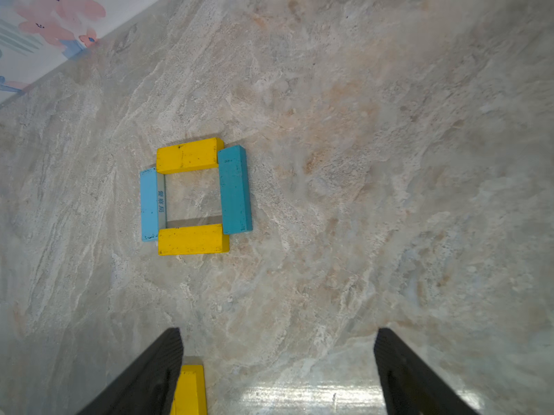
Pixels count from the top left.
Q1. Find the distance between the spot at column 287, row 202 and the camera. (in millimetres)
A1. 247 mm

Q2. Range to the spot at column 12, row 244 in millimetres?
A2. 422 mm

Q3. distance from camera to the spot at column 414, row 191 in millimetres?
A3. 205 mm

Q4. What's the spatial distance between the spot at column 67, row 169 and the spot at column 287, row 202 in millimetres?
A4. 388 mm

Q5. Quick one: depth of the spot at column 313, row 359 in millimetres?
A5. 220 mm

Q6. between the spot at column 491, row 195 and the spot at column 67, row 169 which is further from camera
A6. the spot at column 67, row 169

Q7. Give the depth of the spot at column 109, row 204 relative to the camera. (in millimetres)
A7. 344 mm

